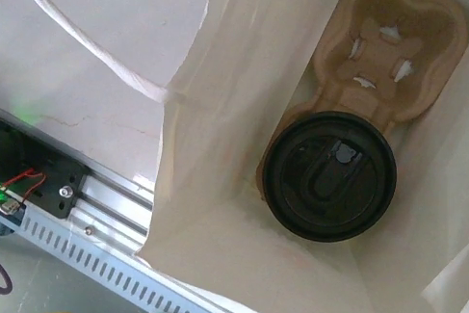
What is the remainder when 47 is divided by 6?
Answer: The remainder is 5.
How wide does the takeout coffee near <329, 175> measure? (in metres)
Answer: 0.089
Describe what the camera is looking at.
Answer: The camera looks down into an open, pale paper bag holding a cup with a dark lid and a brown molded drink carrier. To the left are a white handle, a pale surface, and a metal rail with a slotted strip and some wires.
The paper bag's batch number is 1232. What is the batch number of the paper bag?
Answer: The paper bag's batch number is 1232.
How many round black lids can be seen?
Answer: There is one round black lid.
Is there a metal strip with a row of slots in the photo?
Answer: Yes, a metal strip with a row of slots runs along the lower left.
